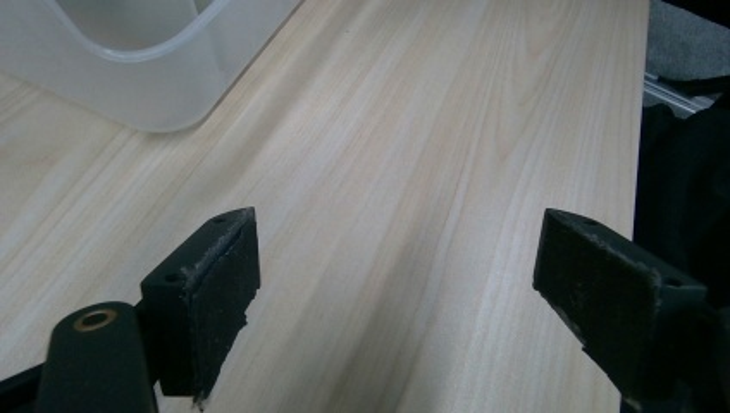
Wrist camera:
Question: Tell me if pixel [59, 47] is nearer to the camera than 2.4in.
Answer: Nope

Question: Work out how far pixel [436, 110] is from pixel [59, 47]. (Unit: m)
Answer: The distance is about 0.150m.

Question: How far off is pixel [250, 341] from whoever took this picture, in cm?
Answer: Maybe 13.0cm.

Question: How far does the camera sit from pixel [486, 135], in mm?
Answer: 187mm.

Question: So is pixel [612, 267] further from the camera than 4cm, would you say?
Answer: Yep

